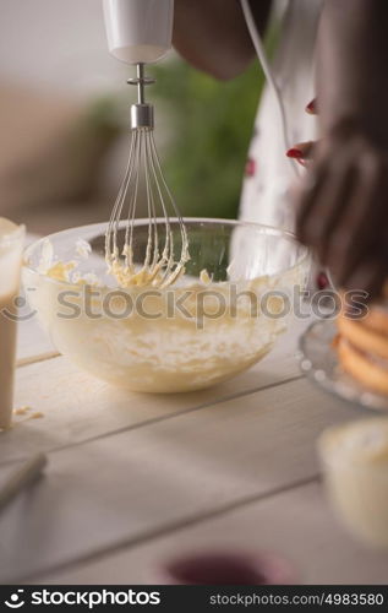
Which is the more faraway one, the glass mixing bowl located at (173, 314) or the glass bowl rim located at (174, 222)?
the glass bowl rim

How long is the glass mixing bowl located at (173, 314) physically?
21.4 centimetres

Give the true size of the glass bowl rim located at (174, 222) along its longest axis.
23.6 centimetres

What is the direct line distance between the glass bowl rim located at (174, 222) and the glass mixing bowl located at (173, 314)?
19.4 centimetres

